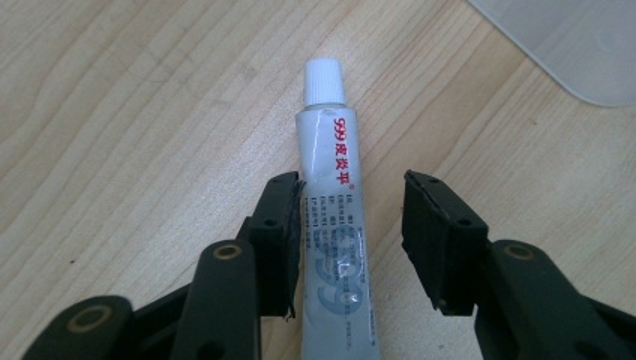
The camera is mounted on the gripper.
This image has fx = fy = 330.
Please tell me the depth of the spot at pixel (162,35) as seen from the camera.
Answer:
12.7 cm
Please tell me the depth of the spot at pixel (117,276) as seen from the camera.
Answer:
12.5 cm
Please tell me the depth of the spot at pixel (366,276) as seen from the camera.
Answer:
11.1 cm
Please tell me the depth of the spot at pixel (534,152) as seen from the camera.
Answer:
13.2 cm
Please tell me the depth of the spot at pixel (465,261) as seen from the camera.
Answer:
7.3 cm
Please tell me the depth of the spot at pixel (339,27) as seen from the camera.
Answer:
13.0 cm
